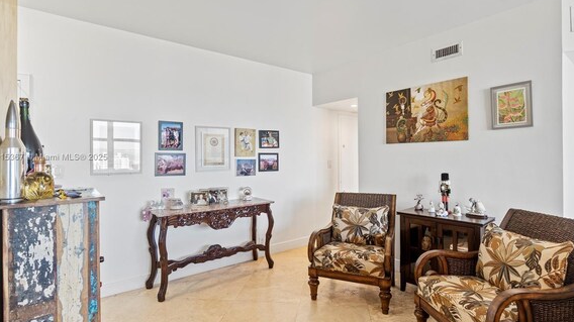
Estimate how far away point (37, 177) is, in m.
1.218
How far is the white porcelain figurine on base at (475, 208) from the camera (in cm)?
265.7
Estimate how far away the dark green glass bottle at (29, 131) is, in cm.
150.5
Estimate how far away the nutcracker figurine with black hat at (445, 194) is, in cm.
281.6
